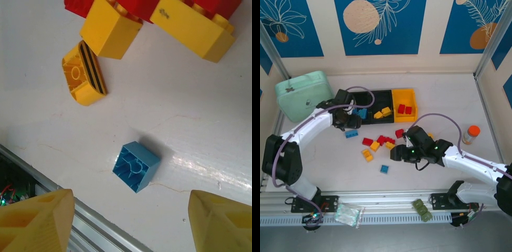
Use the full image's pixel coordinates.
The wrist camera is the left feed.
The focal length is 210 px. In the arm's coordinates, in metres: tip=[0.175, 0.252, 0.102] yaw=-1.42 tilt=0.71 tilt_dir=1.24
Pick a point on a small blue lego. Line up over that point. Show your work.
Small blue lego: pixel (136, 166)
Spot straight below the gripper: (199, 153)
Offset right in the image ≈ -0.056 m
Offset up in the image ≈ -0.020 m
Image right, in the arm's axes = (cos(yaw), sin(yaw)) = (cos(-1.42), sin(-1.42)) = (0.150, -0.989)
Image up, in the arm's axes = (-sin(yaw), cos(yaw)) = (0.989, 0.150)
Move = offset right × image right + offset up × image up = -0.056 × (0.150, -0.989) + (-0.020) × (0.989, 0.150) = (-0.028, 0.052) m
Goal = tip + move = (0.175, 0.252) + (-0.028, 0.052) = (0.147, 0.304) m
Length of the move = √((-0.028)² + 0.052²) = 0.059 m
Lined up already (within 0.02 m)? 0.059 ≥ 0.02, so no
